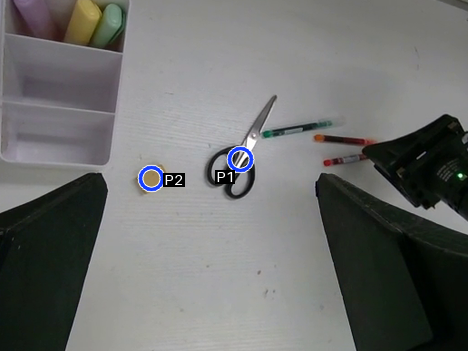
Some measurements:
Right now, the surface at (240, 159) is 311 mm from the gripper tips.
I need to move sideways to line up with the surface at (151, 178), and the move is 77 mm left.
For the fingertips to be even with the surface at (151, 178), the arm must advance 143 mm.
